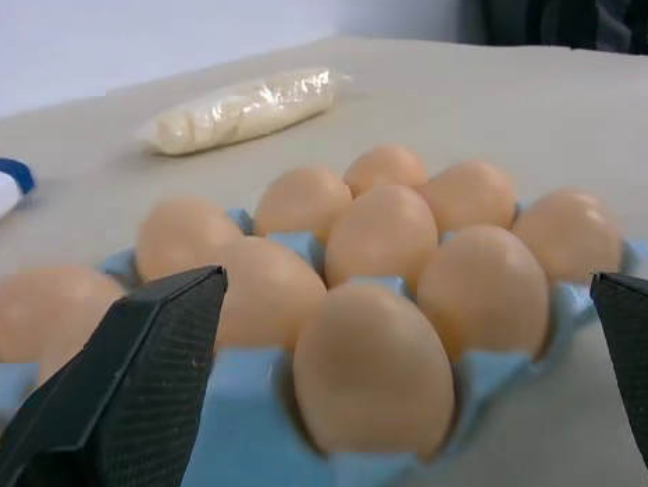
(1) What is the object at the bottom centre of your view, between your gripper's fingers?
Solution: It is a brown egg.
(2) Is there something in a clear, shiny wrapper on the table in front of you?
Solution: Yes, a pale, long item in a clear, shiny wrapper is lying on the table.
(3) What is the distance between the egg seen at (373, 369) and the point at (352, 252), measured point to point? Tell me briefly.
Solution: Just about 0.066 meters.
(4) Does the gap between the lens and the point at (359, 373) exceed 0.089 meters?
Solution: Yes.
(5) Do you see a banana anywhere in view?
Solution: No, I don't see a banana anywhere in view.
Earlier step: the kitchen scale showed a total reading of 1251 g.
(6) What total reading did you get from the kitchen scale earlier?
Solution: The kitchen scale showed 1251 g.
